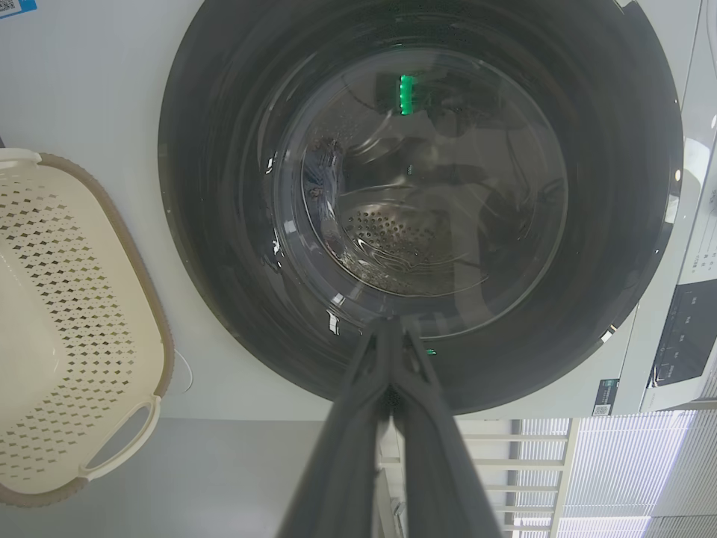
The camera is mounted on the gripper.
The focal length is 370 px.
**What's the camera's distance to the spot at pixel (208, 284)?
A. 41.6 centimeters B. 21.3 centimeters**
A

**Less than 70 centimeters between the lens and the spot at pixel (48, 210)?
A. No B. Yes**
B

**If you measured from the camera, how much farther would the basket near (139, 277) be than the door near (221, 246)?
A. 12.6 centimeters B. 3.8 centimeters C. 6.9 centimeters**
C

**What's the 3D distance the basket near (139, 277) to the spot at pixel (425, 282)?
A. 16.9 centimeters B. 143.0 centimeters C. 70.2 centimeters D. 34.5 centimeters**
D

**How far off is the spot at pixel (425, 282) from whoever took this picture?
A. 42.5 centimeters B. 25.5 centimeters C. 9.2 centimeters D. 15.3 centimeters**
A

**From this vantage point, how far off is the spot at pixel (27, 221)?
A. 43.9 centimeters B. 21.4 centimeters C. 10.4 centimeters D. 90.3 centimeters**
A

